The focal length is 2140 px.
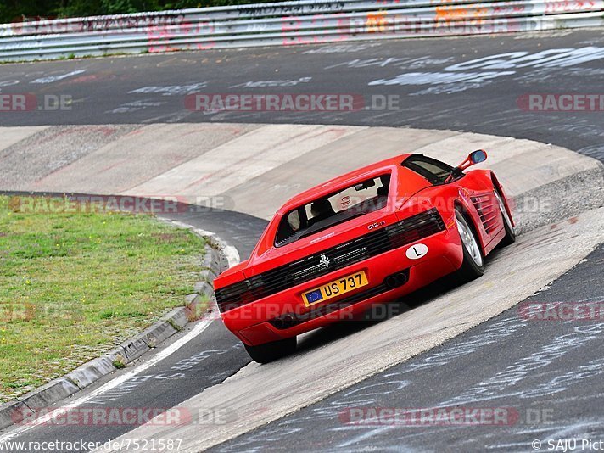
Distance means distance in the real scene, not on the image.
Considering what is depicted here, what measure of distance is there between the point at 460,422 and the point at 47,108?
43365 mm

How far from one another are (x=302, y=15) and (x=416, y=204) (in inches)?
1531

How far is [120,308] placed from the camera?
22.1 metres

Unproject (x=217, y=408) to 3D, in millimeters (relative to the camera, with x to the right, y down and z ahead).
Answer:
(-563, 1213, 14295)

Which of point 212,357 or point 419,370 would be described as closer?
point 419,370

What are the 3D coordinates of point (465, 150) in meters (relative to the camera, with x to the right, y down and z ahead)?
(2.49, -1.16, 32.76)

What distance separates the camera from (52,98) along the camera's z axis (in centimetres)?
5451

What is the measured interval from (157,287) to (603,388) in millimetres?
13804

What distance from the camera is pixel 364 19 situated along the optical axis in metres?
53.1

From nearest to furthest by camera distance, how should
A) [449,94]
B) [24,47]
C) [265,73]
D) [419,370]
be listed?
[419,370]
[449,94]
[265,73]
[24,47]

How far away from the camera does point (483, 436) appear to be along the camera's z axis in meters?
10.00

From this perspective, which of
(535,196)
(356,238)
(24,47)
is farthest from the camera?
(24,47)

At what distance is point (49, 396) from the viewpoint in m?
16.9

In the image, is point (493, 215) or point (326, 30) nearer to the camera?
point (493, 215)

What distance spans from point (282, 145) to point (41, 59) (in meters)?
26.1

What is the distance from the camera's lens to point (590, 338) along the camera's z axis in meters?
12.5

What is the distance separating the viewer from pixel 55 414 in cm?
1612

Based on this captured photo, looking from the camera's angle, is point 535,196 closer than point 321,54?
Yes

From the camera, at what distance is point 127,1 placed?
70.8 m

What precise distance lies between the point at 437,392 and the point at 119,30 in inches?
1986

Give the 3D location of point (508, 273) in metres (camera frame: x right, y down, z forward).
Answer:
(1.66, 0.38, 17.27)

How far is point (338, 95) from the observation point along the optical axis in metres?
43.5

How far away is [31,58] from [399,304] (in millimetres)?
48745
